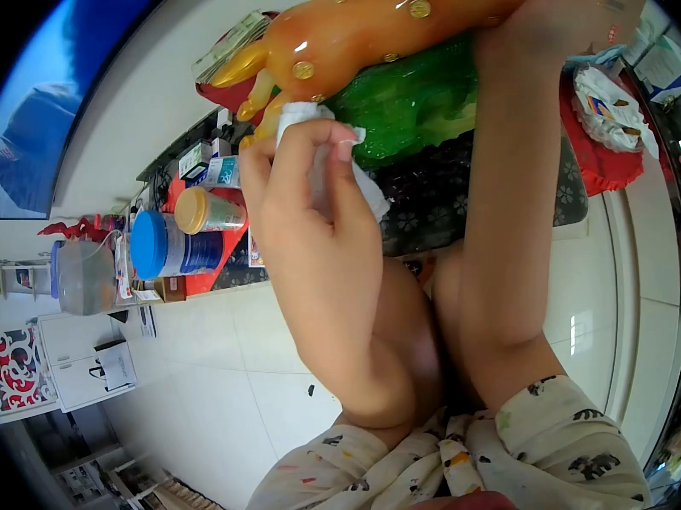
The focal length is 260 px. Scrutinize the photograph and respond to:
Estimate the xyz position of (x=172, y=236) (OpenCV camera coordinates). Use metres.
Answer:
(-0.302, -0.035, 0.399)

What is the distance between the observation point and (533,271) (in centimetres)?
15.8

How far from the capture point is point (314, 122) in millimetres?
125

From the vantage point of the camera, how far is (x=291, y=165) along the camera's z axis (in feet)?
0.39

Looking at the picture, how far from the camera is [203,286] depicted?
0.57 meters

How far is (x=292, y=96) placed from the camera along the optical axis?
0.452ft

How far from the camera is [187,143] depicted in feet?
1.91

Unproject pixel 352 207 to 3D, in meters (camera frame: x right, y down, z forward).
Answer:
(0.006, -0.025, 0.134)

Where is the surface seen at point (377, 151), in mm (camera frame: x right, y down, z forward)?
(23, -67, 158)

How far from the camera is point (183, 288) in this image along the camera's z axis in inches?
22.54

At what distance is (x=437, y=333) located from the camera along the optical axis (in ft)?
1.09

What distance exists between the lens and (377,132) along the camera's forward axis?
0.504 ft
